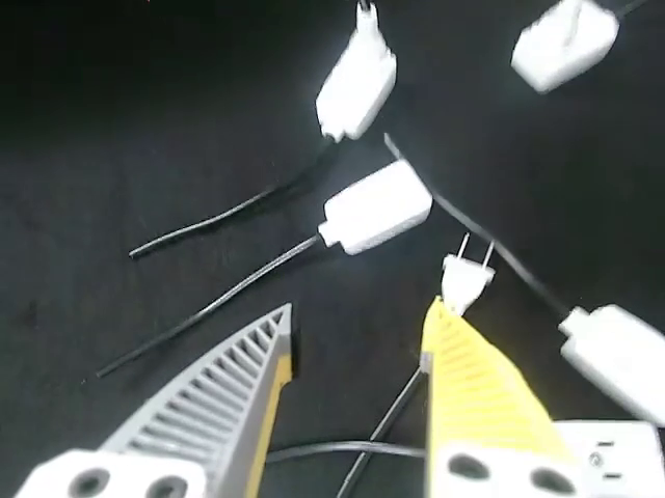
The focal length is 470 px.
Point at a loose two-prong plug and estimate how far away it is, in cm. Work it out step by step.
Pixel: (468, 275)
Endpoints: (445, 257), (485, 286)
Apparent span = √((485 - 445)² + (286 - 257)²) = 49 px
Physical span ≈ 2.3 cm
Depth = focal length × physical span / apparent span = 470 × 2.3 / 49 = 22.1 cm
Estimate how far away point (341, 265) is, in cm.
24.6
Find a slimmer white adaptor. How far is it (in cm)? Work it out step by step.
Pixel: (356, 77)
Endpoints: (333, 140), (380, 33)
Apparent span = √((380 - 333)² + (140 - 33)²) = 117 px
Physical span ≈ 6.0 cm
Depth = focal length × physical span / apparent span = 470 × 6.0 / 117 = 24.1 cm
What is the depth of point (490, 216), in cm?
24.6
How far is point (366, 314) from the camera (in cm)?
23.6
